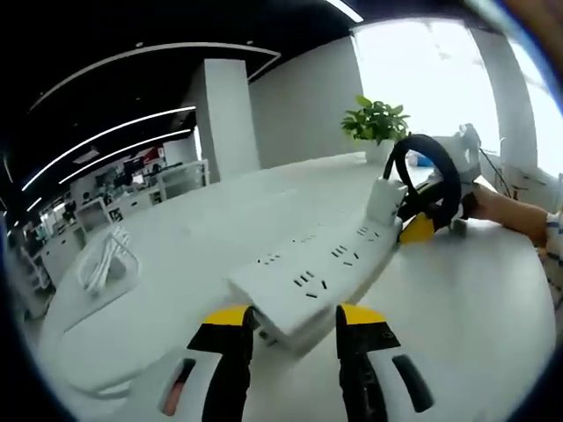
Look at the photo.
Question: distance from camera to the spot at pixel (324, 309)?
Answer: around 10.5cm

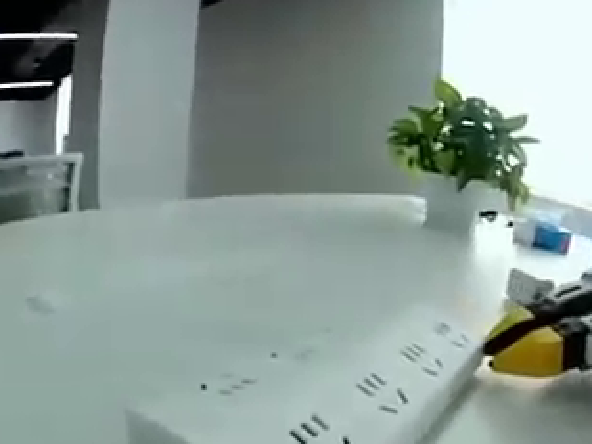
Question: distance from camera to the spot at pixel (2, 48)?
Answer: around 374.2cm

